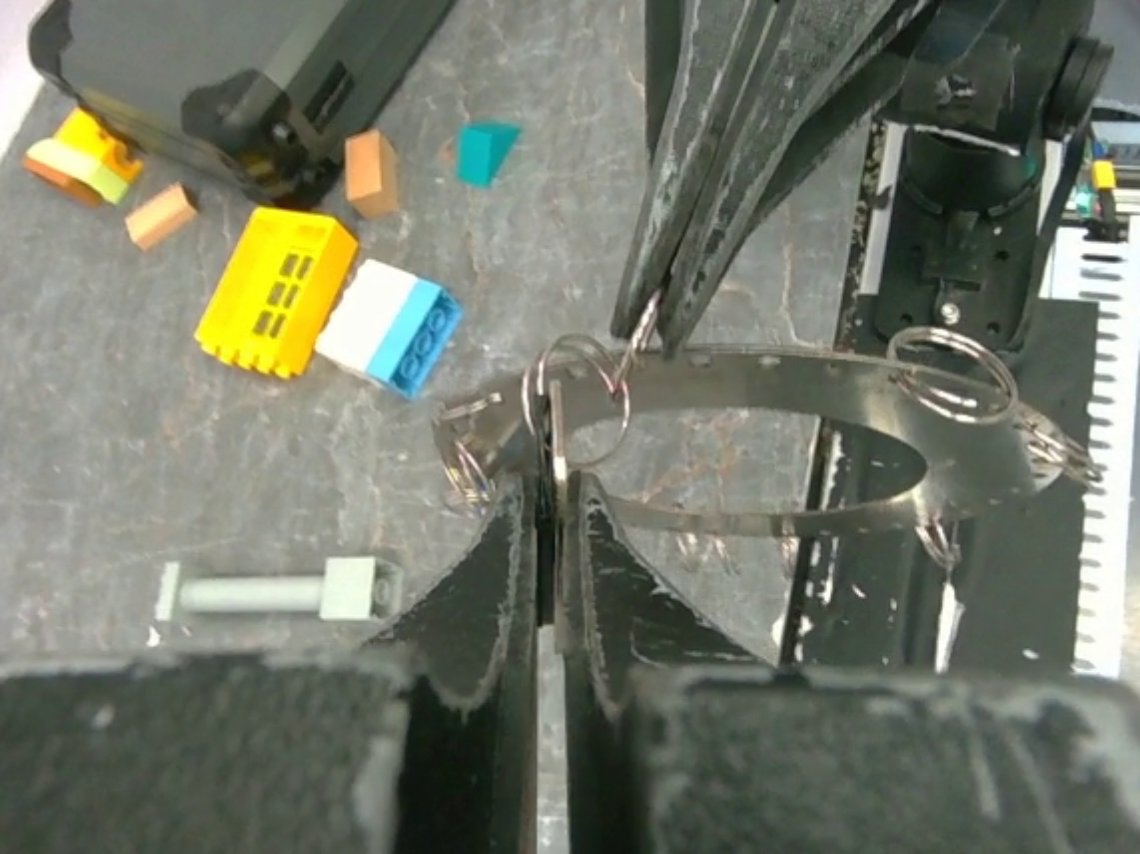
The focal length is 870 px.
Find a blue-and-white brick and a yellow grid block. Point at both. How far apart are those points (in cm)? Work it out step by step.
Blue-and-white brick: pixel (394, 318), depth ≈ 49.7 cm
Yellow grid block: pixel (284, 278), depth ≈ 55.3 cm
Gap across the image ≈ 8.7 cm
Depth gap = 55.3 - 49.7 = 5.6 cm
Total distance = √(gap across the image² + depth gap²) = √(8.7² + 5.6²) = 10.3 cm
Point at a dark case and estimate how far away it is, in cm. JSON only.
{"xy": [230, 34], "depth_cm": 53.1}
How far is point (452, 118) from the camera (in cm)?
58.7
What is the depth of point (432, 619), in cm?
8.6
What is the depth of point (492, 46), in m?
0.601
